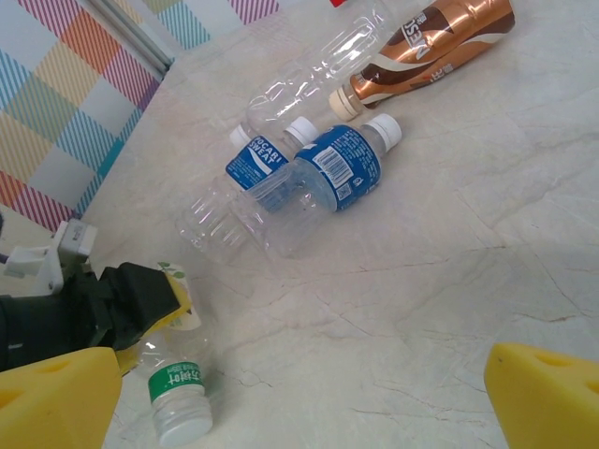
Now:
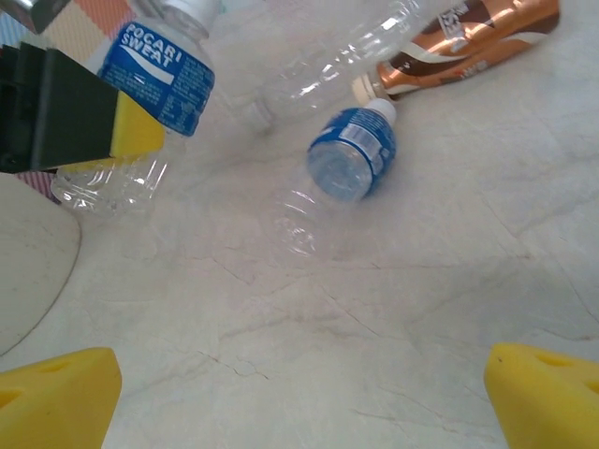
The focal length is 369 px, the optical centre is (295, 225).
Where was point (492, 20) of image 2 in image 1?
[451, 26]
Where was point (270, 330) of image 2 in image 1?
[270, 340]
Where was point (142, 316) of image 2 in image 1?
hidden
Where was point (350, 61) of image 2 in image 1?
[327, 76]
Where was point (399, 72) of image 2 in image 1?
[370, 83]
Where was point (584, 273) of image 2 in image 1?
[556, 257]
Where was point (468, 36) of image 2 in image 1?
[430, 43]
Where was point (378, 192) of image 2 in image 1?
[361, 198]
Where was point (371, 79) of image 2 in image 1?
[345, 92]
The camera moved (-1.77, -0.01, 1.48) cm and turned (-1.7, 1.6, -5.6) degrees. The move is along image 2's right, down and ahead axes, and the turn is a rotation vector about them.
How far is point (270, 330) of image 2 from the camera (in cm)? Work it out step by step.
Match in image 1: (270, 340)
Lens distortion: small
With the camera's turn undone = (270, 340) rotated by (1.7, -1.6, 5.6) degrees = (249, 325)
Shift in x = 249 − 270 = -21 px
Pixels from centre = 249 − 295 = -46 px
Depth = (focal length × move right − pixels from centre × move ahead) / shift = (369 × (-1.77) − (-46) × 1.48) / (-21) = (-653.13 − (-68.08)) / (-21) = -585.05 / (-21) = 27.9 cm
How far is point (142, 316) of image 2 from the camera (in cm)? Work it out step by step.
Match in image 1: hidden, so can't triangulate
Depth ≈ 36.0 cm
